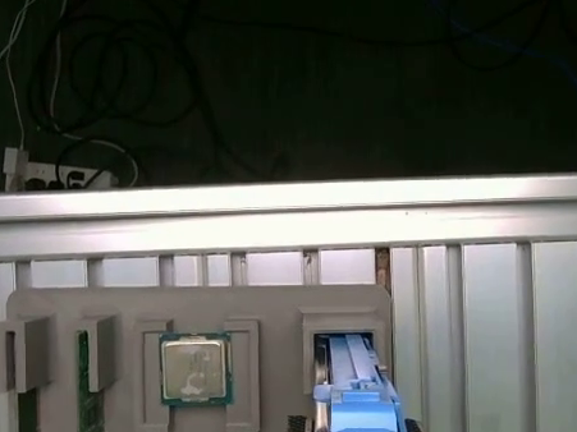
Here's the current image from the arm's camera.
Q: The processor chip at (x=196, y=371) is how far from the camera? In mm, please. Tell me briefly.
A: The depth is 261 mm.
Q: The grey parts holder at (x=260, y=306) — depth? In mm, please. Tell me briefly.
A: Roughly 273 mm.
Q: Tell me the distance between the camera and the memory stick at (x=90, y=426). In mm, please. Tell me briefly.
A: I'd estimate 256 mm.
